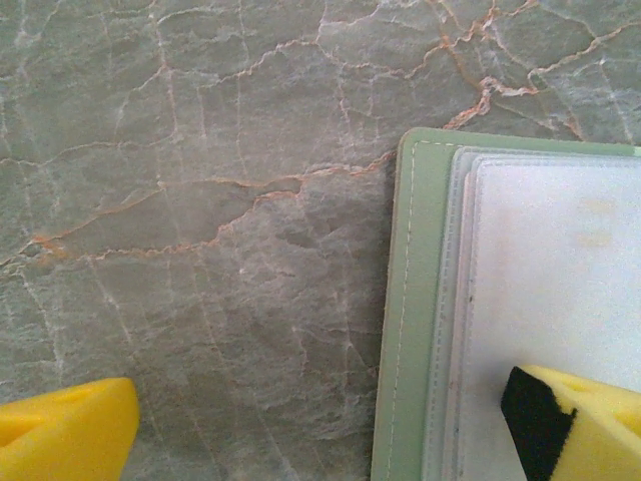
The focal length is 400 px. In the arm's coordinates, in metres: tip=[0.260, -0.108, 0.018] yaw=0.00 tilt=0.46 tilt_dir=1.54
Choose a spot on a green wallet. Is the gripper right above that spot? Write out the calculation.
Green wallet: pixel (408, 455)
Where the gripper would land: (320, 373)
Offset right in the picture ≈ 0.023 m
Offset up in the picture ≈ -0.022 m
Picture right, in the arm's axes = (cos(yaw), sin(yaw)) = (cos(0.00), sin(0.00)) = (1.000, 0.000)
Picture up, in the arm's axes = (-sin(yaw), cos(yaw)) = (0.000, 1.000)
Move = offset right · picture right + offset up · picture up = 0.023 · (1.000, 0.000) + (-0.022) · (0.000, 1.000) = (0.023, -0.022) m
New position = tip + move = (0.260, -0.108) + (0.023, -0.022) = (0.283, -0.130) m
Length of the move = √(0.023² + (-0.022)²) = 0.032 m
Lined up (within 0.02 m)? 0.032 ≥ 0.02, so no
